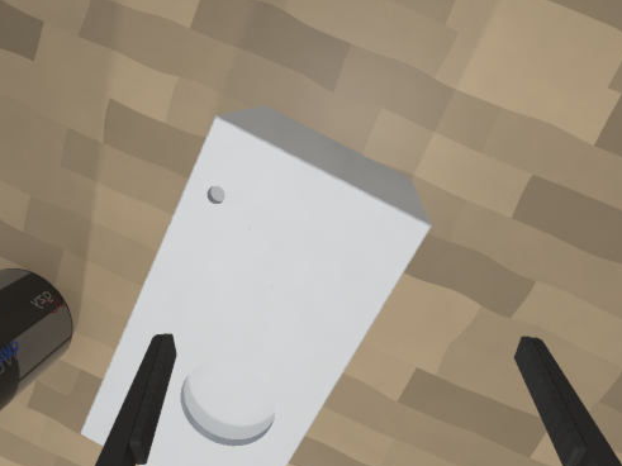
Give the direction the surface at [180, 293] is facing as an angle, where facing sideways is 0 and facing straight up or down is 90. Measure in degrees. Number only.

90

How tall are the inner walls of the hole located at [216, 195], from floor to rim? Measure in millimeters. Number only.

3

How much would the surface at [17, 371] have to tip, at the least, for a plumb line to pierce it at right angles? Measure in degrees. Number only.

90

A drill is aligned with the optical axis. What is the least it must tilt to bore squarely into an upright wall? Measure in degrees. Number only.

71

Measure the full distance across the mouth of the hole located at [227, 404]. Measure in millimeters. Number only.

32

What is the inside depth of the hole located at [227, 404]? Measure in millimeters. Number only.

3

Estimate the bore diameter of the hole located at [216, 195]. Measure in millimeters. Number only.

5

